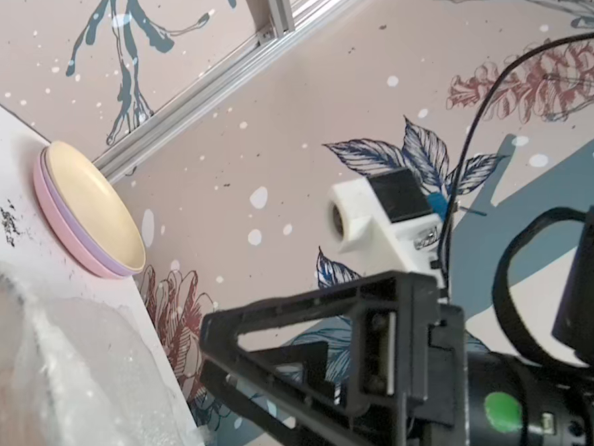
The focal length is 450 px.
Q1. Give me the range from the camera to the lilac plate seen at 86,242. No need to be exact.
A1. Around 19in.

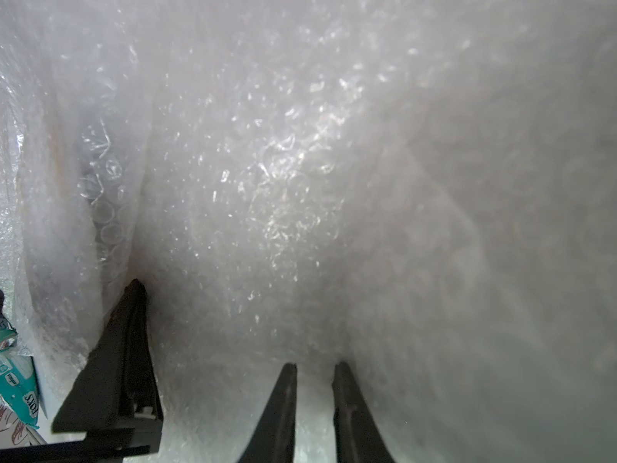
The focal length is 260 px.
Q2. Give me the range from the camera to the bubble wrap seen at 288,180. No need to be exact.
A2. Around 4in.

